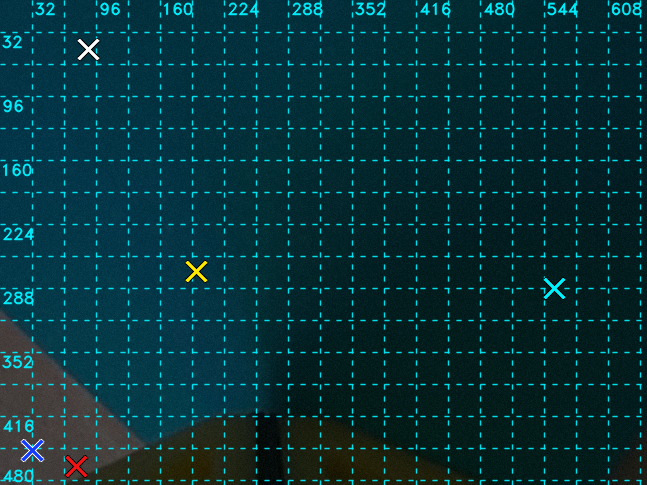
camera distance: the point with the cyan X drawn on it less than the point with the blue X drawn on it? Yep
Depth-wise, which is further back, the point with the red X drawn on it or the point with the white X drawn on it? The point with the red X drawn on it
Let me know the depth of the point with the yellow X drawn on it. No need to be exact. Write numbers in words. Ninety-three millimetres
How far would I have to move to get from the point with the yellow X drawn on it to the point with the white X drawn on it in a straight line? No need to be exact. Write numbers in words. Twenty-four millimetres
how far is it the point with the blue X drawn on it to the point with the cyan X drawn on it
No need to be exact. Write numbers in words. Ninety-nine millimetres
